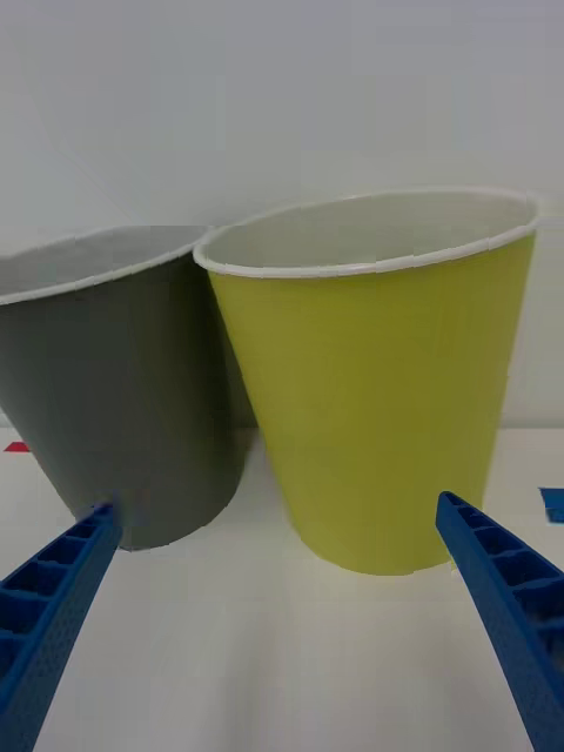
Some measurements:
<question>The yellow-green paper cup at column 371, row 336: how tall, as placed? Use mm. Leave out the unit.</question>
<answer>228</answer>
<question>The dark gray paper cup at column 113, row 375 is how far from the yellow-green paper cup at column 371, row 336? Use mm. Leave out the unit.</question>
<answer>167</answer>
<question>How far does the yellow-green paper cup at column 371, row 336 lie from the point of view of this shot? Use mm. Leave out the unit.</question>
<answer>217</answer>
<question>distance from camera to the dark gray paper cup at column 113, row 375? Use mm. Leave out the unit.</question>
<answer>293</answer>
